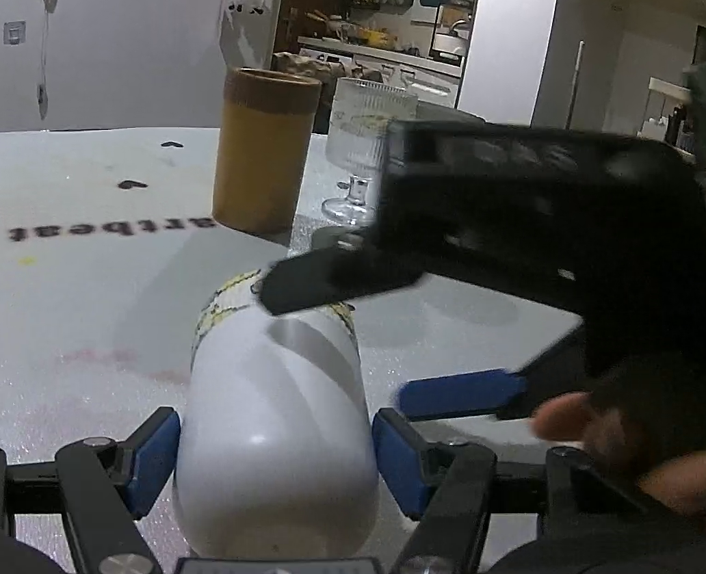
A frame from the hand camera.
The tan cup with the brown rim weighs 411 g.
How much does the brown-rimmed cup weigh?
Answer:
411 g
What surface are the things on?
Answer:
A white tabletop with some printed lettering
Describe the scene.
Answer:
A white cup-like object with a patterned band lies on its side between blue-tipped gripper jaws on a white table. Behind it stand a tan cup with a brown rim and a clear ribbed stemmed glass, and another dark gripper reaches in from the right. A kitchen area is visible in the background.
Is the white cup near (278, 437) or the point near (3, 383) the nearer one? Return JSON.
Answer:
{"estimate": "white cup"}
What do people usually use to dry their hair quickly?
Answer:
A hair dryer
